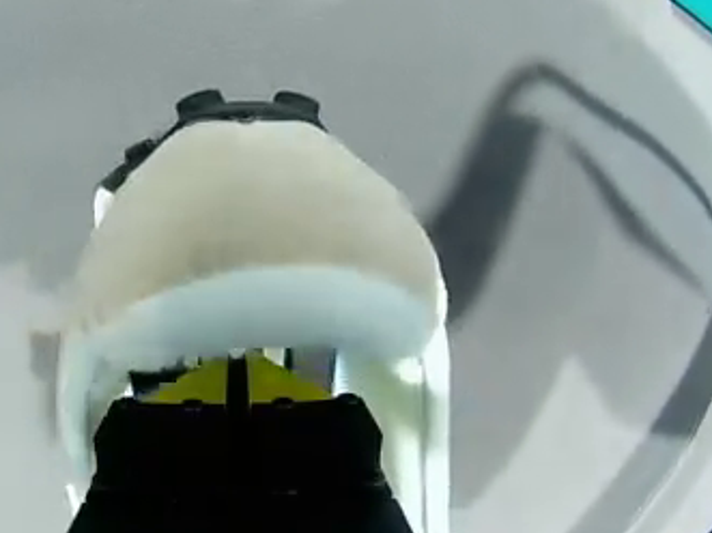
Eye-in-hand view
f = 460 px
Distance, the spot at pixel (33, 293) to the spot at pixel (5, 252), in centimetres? 1.8 cm.
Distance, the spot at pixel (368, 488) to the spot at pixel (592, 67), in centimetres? 21.7 cm.
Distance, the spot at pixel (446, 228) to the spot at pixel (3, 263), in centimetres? 17.0 cm.
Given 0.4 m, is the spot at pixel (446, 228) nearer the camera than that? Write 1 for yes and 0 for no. 1
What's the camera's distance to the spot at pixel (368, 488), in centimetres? 7.3 cm.
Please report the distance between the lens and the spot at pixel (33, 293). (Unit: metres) 0.135 m.
